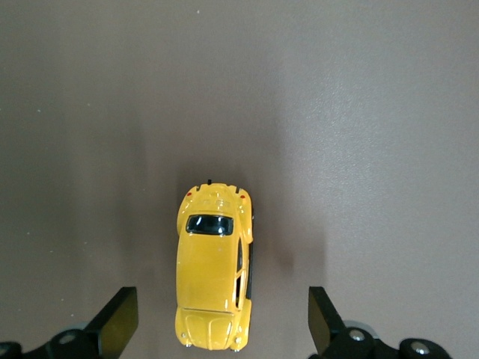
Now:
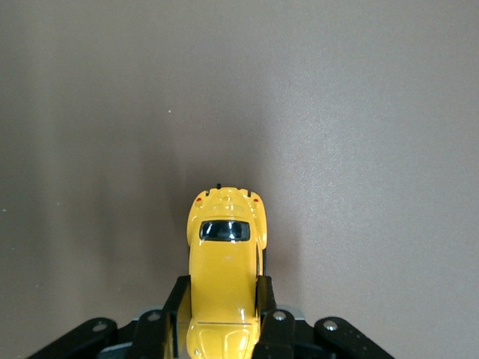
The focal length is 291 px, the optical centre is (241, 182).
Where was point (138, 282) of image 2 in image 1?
[162, 181]
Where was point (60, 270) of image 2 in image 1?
[89, 169]
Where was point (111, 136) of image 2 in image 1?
[140, 36]
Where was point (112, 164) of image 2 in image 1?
[140, 64]
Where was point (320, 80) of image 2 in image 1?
out of view
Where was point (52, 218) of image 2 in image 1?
[82, 118]
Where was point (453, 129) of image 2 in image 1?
out of view
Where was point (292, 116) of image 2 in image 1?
[319, 14]
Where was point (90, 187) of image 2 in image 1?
[119, 87]
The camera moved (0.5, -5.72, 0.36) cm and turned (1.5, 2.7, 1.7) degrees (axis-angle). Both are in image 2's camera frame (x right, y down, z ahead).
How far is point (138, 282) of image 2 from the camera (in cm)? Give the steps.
Match in image 1: (162, 181)
Lens distortion: small
Corrected for the turn = (162, 181) rotated by (-1.5, -2.7, -1.7) degrees = (147, 191)
Disparity in y = 191 - 282 = -91 px
Pixels from centre = 191 - 182 = 9 px
Depth = (focal length * move down - pixels from centre * move ahead) / disparity = (291 * (-5.72) - 9 * 0.36) / (-91) = (-1664.52 - 3.24) / (-91) = -1667.76 / (-91) = 18.3 cm
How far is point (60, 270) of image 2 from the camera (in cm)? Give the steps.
Match in image 1: (89, 169)
Lens distortion: small
Corrected for the turn = (89, 169) rotated by (-1.5, -2.7, -1.7) degrees = (71, 181)
Disparity in y = 181 - 270 = -89 px
Pixels from centre = 181 - 182 = -1 px
Depth = (focal length * move down - pixels from centre * move ahead) / disparity = (291 * (-5.72) - (-1) * 0.36) / (-89) = (-1664.52 - (-0.36)) / (-89) = -1664.16 / (-89) = 18.7 cm
